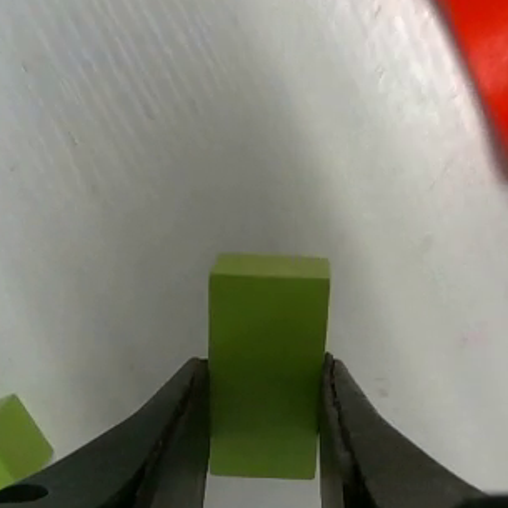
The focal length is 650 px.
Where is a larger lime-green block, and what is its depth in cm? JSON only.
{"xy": [267, 298], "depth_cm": 13.2}
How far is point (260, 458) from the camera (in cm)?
14.8
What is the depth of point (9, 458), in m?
0.205
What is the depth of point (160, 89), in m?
0.187
